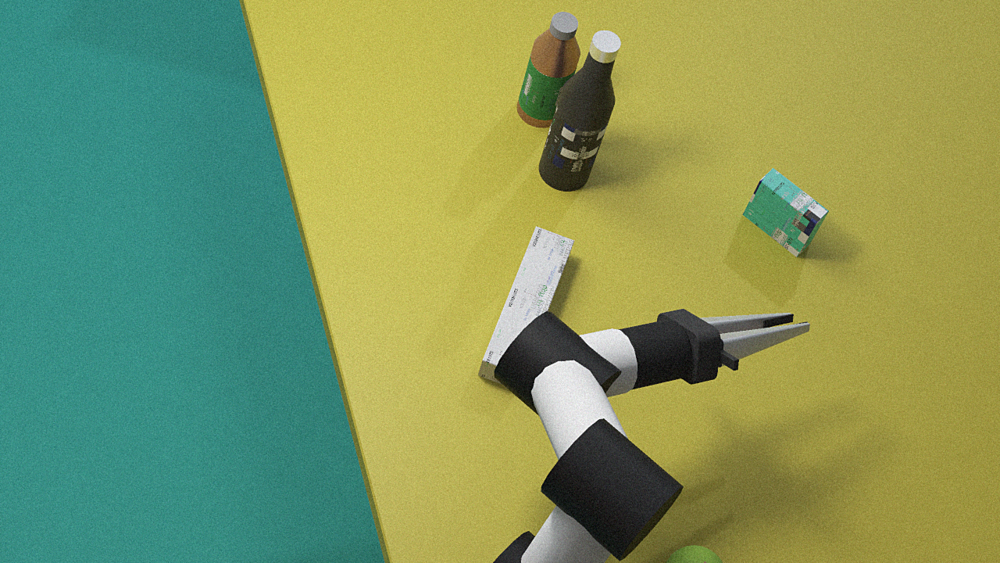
* **far object the box seen at (785, 212) vs the surface at (185, 202):** the surface at (185, 202)
* **point-to-point distance the bottle seen at (548, 70)–the surface at (244, 0):** 0.39 meters
* **camera range to the bottle seen at (548, 70):** 1.82 meters
